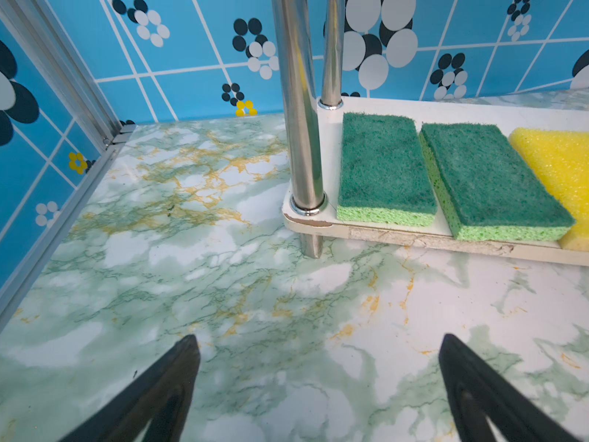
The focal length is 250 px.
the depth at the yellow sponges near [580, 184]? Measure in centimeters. approximately 15.9 centimeters
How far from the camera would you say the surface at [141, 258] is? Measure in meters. approximately 0.264 meters
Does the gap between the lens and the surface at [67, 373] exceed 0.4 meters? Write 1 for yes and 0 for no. 0
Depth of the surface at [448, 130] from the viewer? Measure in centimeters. approximately 21.2 centimeters
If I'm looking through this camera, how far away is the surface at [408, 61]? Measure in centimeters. approximately 40.9 centimeters
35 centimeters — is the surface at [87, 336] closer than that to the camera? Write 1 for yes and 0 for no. 1
